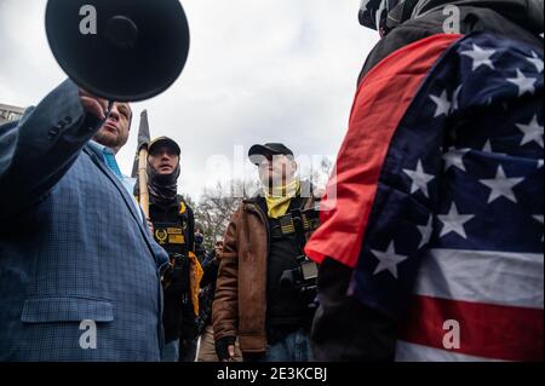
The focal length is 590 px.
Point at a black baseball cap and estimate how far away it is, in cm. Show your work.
Position in the image: (268, 151)
Edges: (248, 154), (291, 150)
Size in pixels = sqrt((291 - 248)^2 + (154 - 150)^2) = 43 px
Actual size: about 23.9 cm
Distance = focal length * actual size / size in pixels = 590 * 23.9 / 43 = 327.9 cm
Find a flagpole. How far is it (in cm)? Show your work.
Position in the image: (142, 163)
Edges: (142, 111), (145, 217)
Size in pixels = sqrt((145 - 142)^2 + (217 - 111)^2) = 106 px
Actual size: about 68.2 cm
Distance = focal length * actual size / size in pixels = 590 * 68.2 / 106 = 379.6 cm
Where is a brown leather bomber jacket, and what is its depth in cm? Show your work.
Position in the image: (245, 277)
Edges: (241, 350), (256, 199)
Size in pixels = sqrt((256 - 241)^2 + (350 - 199)^2) = 152 px
Actual size: about 75.4 cm
Distance = focal length * actual size / size in pixels = 590 * 75.4 / 152 = 292.7 cm
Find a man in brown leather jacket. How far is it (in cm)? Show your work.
Position in the image: (267, 268)
Edges: (257, 359), (281, 144)
Size in pixels = sqrt((281 - 257)^2 + (359 - 144)^2) = 216 px
Actual size: about 107.2 cm
Distance = focal length * actual size / size in pixels = 590 * 107.2 / 216 = 292.8 cm
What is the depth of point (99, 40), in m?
1.624
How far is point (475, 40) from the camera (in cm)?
157.7
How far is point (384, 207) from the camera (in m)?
1.517
